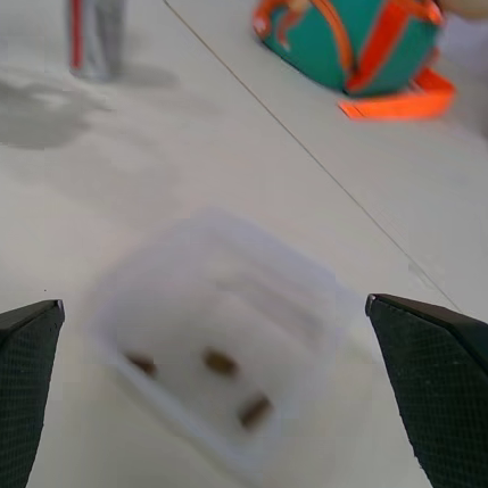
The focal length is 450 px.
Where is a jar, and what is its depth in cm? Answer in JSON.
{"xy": [96, 34], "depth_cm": 40.1}
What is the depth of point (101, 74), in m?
0.44
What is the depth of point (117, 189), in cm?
32.6
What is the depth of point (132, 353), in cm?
23.3
